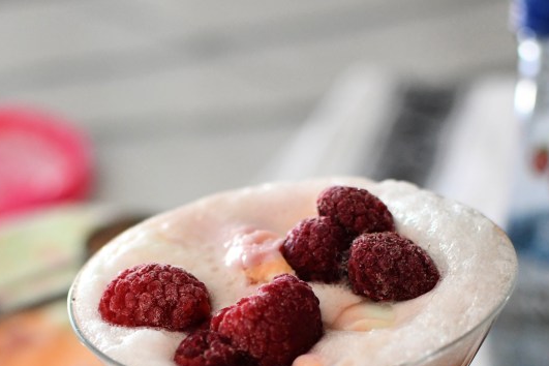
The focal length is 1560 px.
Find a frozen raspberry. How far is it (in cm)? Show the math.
Position in the image: (156, 299)
Edges: (101, 297), (208, 300)
Span in the image = sqrt((208 - 101)**2 + (300 - 297)**2) = 107 px
Actual span ~ 2.5 cm
Distance = focal length * actual span / span in the image = 1560 * 2.5 / 107 = 36.4 cm
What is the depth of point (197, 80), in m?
0.97
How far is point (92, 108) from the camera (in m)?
0.96
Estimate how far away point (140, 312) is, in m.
0.37
